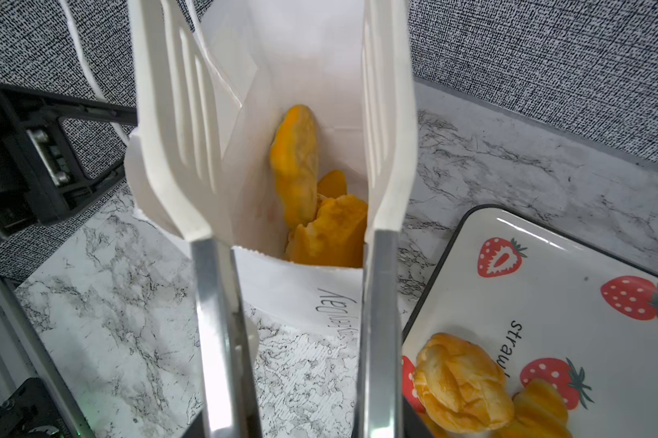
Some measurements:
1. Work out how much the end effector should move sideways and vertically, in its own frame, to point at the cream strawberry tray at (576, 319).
It's 30.9 cm right and 13.5 cm down in the gripper's frame.
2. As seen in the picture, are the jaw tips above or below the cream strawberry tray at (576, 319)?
The jaw tips appear below the cream strawberry tray at (576, 319) in the picture.
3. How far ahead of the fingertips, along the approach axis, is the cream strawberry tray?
17.1 cm ahead.
